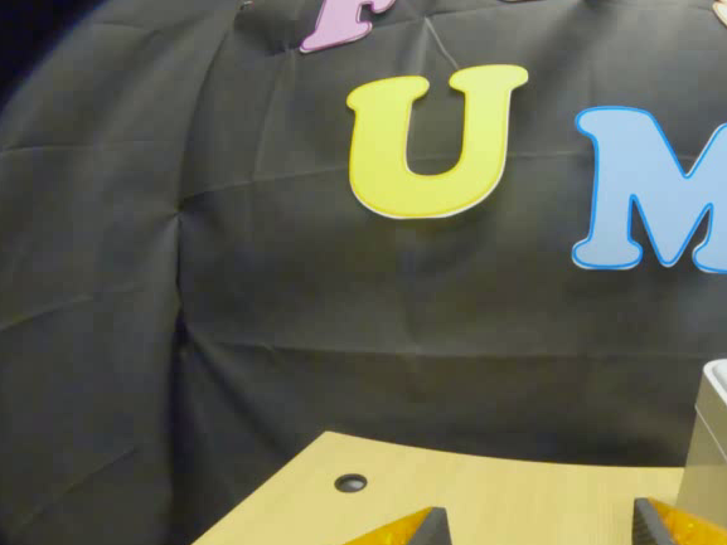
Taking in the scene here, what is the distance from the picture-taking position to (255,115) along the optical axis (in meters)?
0.900

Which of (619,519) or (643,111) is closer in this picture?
(619,519)

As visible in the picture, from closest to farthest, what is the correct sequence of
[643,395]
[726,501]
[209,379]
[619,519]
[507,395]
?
[726,501], [619,519], [643,395], [507,395], [209,379]

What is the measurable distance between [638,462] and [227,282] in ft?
3.177

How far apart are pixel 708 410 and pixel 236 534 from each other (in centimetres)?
65.8

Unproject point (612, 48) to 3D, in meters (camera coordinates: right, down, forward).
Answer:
(0.386, -0.511, 0.551)

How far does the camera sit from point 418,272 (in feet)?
2.359

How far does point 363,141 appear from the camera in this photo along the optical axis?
2.517ft

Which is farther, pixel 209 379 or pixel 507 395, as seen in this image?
pixel 209 379

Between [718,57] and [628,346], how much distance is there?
676 mm

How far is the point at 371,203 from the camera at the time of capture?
2.468 ft

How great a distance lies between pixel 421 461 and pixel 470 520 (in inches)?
7.81

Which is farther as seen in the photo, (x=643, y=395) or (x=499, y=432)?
(x=499, y=432)

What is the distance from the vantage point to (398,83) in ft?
2.429

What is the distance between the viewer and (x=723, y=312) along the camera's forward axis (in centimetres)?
46.0

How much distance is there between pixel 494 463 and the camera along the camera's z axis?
598 millimetres

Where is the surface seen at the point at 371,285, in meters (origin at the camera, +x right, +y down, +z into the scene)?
(0.014, 0.026, 0.760)

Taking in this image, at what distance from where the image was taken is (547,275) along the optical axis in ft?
2.023

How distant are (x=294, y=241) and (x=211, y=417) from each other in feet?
1.918

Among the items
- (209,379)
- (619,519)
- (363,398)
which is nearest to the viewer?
(619,519)

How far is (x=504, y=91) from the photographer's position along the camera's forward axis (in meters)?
0.650

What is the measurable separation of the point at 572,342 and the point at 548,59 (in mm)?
606

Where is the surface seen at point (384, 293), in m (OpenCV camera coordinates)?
(0.040, 0.044, 0.747)
